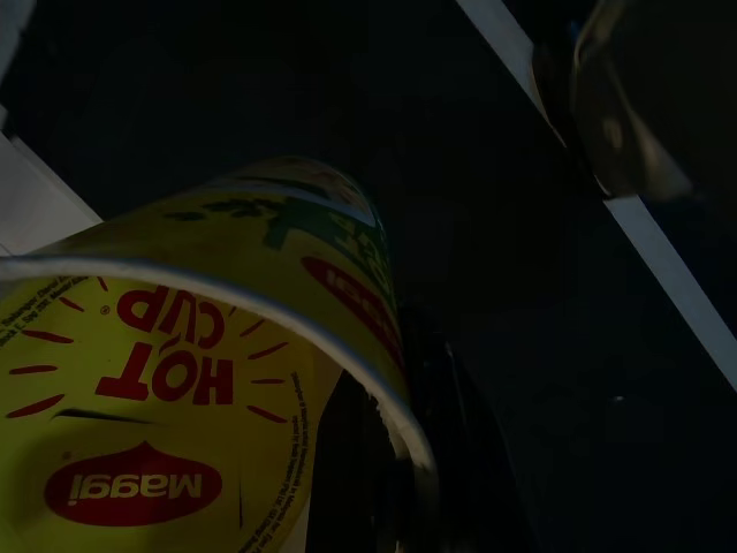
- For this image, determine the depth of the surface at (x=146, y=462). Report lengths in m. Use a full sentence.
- The surface at (x=146, y=462) appears at a camera distance of 0.108 m.
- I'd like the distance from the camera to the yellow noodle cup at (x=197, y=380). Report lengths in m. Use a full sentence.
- The yellow noodle cup at (x=197, y=380) appears at a camera distance of 0.120 m.
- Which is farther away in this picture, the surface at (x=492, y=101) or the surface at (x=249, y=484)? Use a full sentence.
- Of the two, the surface at (x=492, y=101) and the surface at (x=249, y=484), the farther is the surface at (x=492, y=101).
